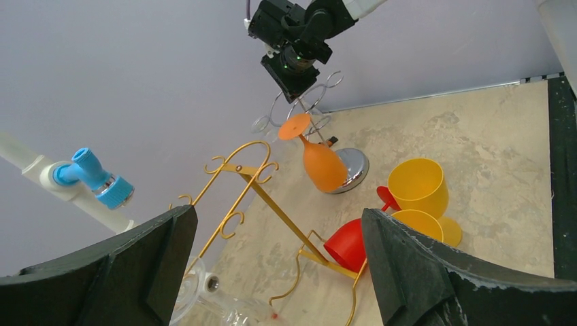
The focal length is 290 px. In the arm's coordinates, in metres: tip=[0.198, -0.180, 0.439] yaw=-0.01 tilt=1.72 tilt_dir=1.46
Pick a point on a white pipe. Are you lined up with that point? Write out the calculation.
White pipe: at (37, 166)
Going straight down, the gripper lands: below the image
Error right in the image ≈ -0.329 m
Error up in the image ≈ 0.189 m
Image right, in the arm's axes = (cos(yaw), sin(yaw)) = (cos(-0.01), sin(-0.01)) = (1.000, -0.010)
Image up, in the arm's axes = (-sin(yaw), cos(yaw)) = (0.010, 1.000)
Move = error right × image right + error up × image up = -0.329 × (1.000, -0.010) + 0.189 × (0.010, 1.000) = (-0.327, 0.192) m
Target = tip + move = (0.198, -0.180) + (-0.327, 0.192) = (-0.129, 0.012) m
Distance to move = √((-0.327)² + 0.192²) = 0.379 m
Lined up (within 0.02 m)? 0.379 ≥ 0.02, so no
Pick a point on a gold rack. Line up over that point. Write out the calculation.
Gold rack: at (249, 172)
Going straight down, the gripper lands: below the image
Error right in the image ≈ -0.107 m
Error up in the image ≈ 0.193 m
Image right, in the arm's axes = (cos(yaw), sin(yaw)) = (cos(-0.01), sin(-0.01)) = (1.000, -0.010)
Image up, in the arm's axes = (-sin(yaw), cos(yaw)) = (0.010, 1.000)
Move = error right × image right + error up × image up = -0.107 × (1.000, -0.010) + 0.193 × (0.010, 1.000) = (-0.105, 0.194) m
Target = tip + move = (0.198, -0.180) + (-0.105, 0.194) = (0.093, 0.014) m
Distance to move = √((-0.105)² + 0.194²) = 0.221 m
Lined up before moving (within 0.02 m)? 0.221 ≥ 0.02, so no
